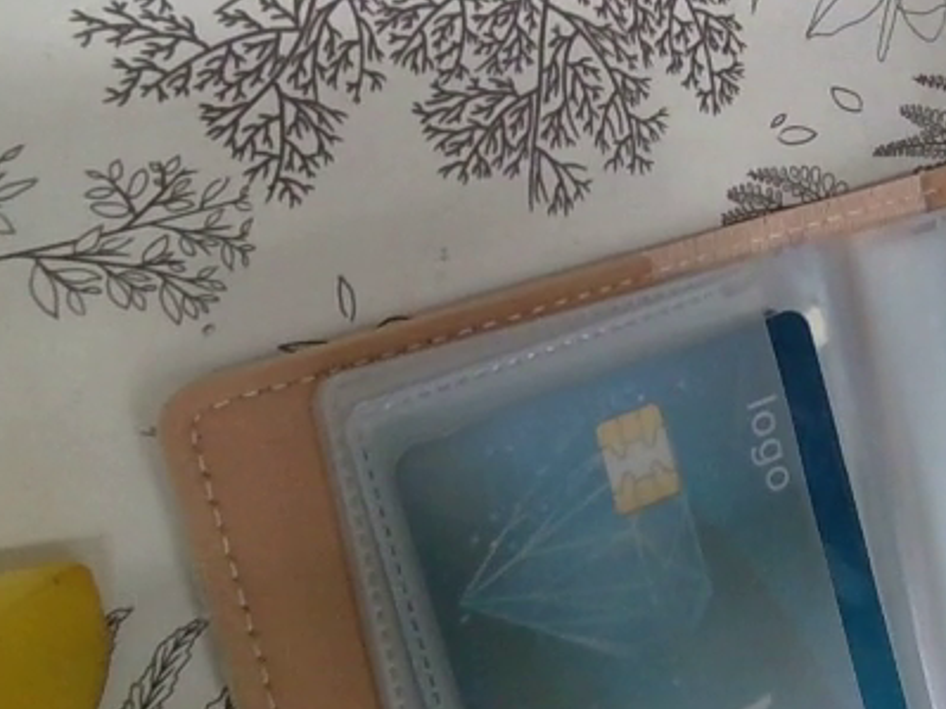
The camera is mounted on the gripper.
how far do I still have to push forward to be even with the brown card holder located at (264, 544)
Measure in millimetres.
approximately 8 mm
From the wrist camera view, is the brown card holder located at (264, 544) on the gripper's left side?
yes
